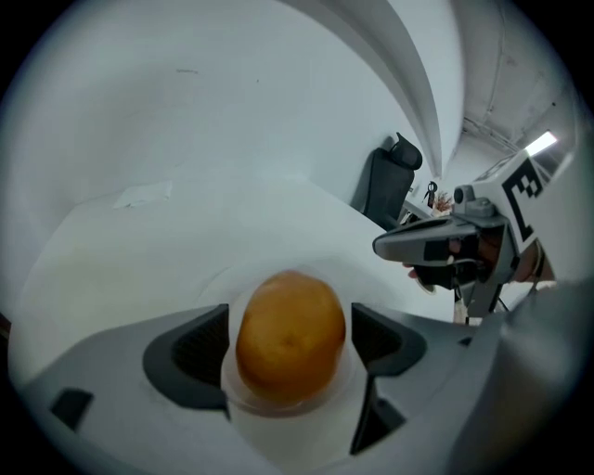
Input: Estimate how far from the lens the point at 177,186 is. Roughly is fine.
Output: 27 centimetres
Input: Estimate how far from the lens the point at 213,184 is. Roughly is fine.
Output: 32 centimetres
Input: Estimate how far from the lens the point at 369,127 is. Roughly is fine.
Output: 53 centimetres
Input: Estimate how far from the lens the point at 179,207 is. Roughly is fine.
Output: 22 centimetres
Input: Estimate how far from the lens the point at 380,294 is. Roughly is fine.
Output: 18 centimetres
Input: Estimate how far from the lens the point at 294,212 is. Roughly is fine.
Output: 30 centimetres
